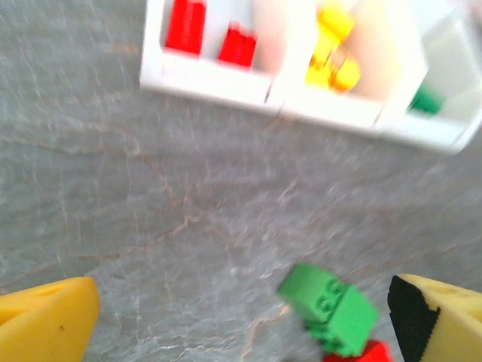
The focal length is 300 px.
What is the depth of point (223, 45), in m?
0.279
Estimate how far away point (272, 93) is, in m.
0.253
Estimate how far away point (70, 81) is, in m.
0.235
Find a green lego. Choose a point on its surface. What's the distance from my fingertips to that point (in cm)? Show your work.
Where the fingertips would meet: pixel (241, 291), depth ≈ 9.4 cm
Green lego: pixel (329, 308), depth ≈ 21.3 cm
Ahead = object depth - fingertip depth = 21.3 - 9.4 = 11.9 cm
Right of the fingertips ≈ 6.6 cm
Down from the fingertips ≈ 5.7 cm
Distance = √(ahead² + right² + down²) = √(11.9² + 6.6² + 5.7²) = 14.8 cm
